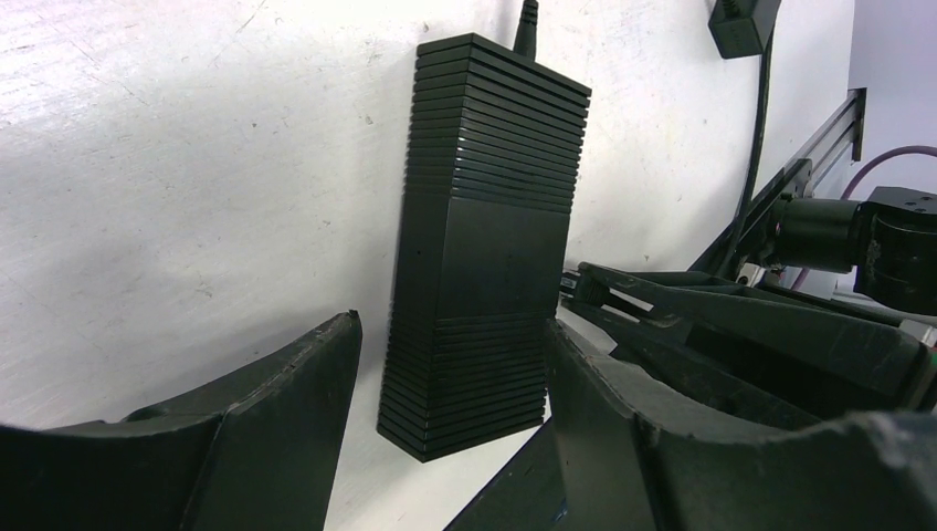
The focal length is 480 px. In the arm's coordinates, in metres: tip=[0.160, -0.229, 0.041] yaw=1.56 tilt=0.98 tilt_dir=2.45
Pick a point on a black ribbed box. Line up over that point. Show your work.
Black ribbed box: at (498, 115)
Spot straight below the gripper: (430, 319)
Offset right in the picture ≈ 0.024 m
Offset up in the picture ≈ 0.066 m
Picture right, in the arm's axes = (cos(yaw), sin(yaw)) = (cos(1.56), sin(1.56)) = (0.011, 1.000)
Picture up, in the arm's axes = (-sin(yaw), cos(yaw)) = (-1.000, 0.011)
Move = offset right × picture right + offset up × picture up = 0.024 × (0.011, 1.000) + 0.066 × (-1.000, 0.011) = (-0.066, 0.025) m
Target = tip + move = (0.160, -0.229) + (-0.066, 0.025) = (0.094, -0.204) m
Length of the move = √((-0.066)² + 0.025²) = 0.071 m
Lined up to begin with (within 0.02 m)? 0.071 ≥ 0.02, so no
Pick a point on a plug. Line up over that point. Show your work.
Plug: at (753, 21)
Spot straight below the gripper: (430, 319)
Offset right in the picture ≈ 0.241 m
Offset up in the picture ≈ 0.142 m
Picture right, in the arm's axes = (cos(yaw), sin(yaw)) = (cos(1.56), sin(1.56)) = (0.011, 1.000)
Picture up, in the arm's axes = (-sin(yaw), cos(yaw)) = (-1.000, 0.011)
Move = offset right × picture right + offset up × picture up = 0.241 × (0.011, 1.000) + 0.142 × (-1.000, 0.011) = (-0.139, 0.243) m
Target = tip + move = (0.160, -0.229) + (-0.139, 0.243) = (0.021, 0.014) m
Length of the move = √((-0.139)² + 0.243²) = 0.280 m
Lined up to begin with (within 0.02 m)? 0.280 ≥ 0.02, so no
